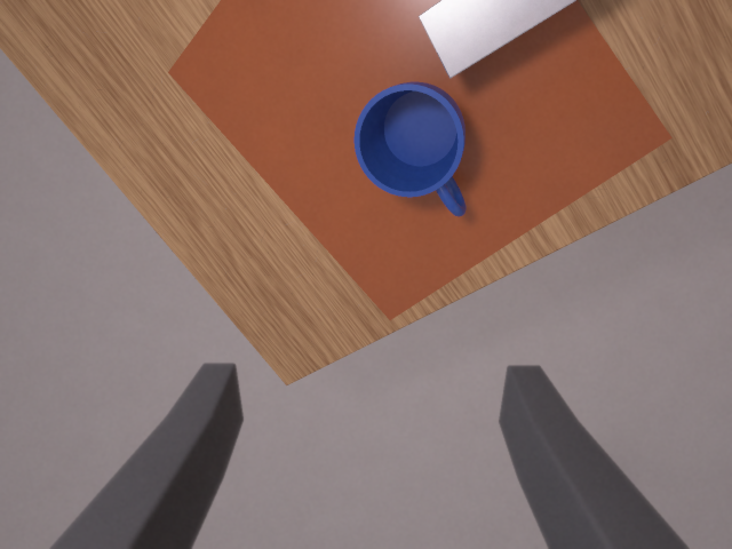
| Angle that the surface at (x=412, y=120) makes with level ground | 0° |
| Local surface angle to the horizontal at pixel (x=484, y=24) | 0° |
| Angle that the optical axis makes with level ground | 60° |
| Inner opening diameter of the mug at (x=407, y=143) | 8 cm |
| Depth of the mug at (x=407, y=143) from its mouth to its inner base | 7 cm |
